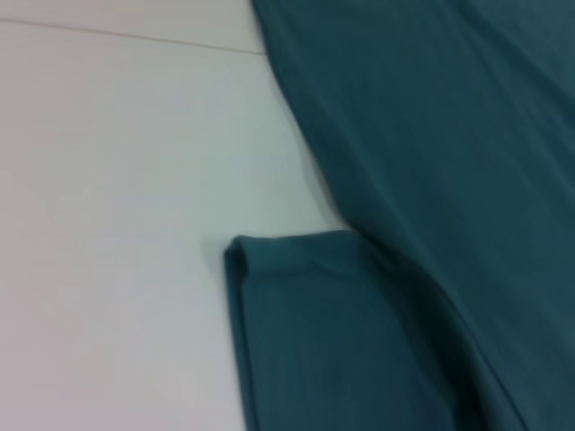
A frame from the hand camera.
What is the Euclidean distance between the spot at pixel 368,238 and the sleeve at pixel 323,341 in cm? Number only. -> 6.1
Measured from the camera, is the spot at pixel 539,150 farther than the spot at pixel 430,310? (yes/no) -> yes
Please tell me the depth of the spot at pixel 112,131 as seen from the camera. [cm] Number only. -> 25.6
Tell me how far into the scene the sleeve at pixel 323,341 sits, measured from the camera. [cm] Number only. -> 22.6
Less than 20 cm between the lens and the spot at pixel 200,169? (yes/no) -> no
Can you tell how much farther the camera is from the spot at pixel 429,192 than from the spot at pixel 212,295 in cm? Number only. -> 7.2
